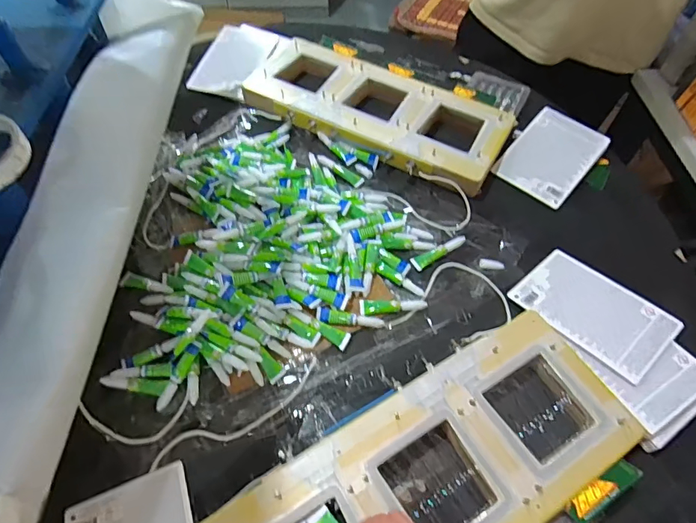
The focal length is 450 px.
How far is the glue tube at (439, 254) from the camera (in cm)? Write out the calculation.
Opposite edges: (412, 266), (466, 240)
True span ≈ 8.2 cm
Apparent span = sqrt((466 - 412)^2 + (266 - 240)^2) = 60 px
Distance = focal length * true span / apparent span = 450 * 8.2 / 60 = 61.5 cm
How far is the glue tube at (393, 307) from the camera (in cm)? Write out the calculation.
Opposite edges: (359, 307), (426, 307)
True span ≈ 8.4 cm
Apparent span = 426 - 359 = 67 px
Distance = focal length * true span / apparent span = 450 * 8.4 / 67 = 56.4 cm
